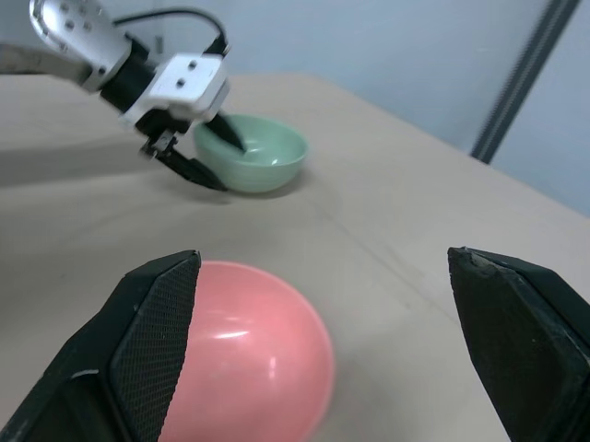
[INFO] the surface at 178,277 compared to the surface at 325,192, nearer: the surface at 178,277
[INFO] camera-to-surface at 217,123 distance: 39.3 centimeters
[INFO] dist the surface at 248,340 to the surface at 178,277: 18.9 centimeters
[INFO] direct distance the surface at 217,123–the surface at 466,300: 35.0 centimeters
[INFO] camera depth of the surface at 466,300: 9.0 centimeters
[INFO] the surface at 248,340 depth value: 26.0 centimeters
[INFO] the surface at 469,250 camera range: 9.4 centimeters
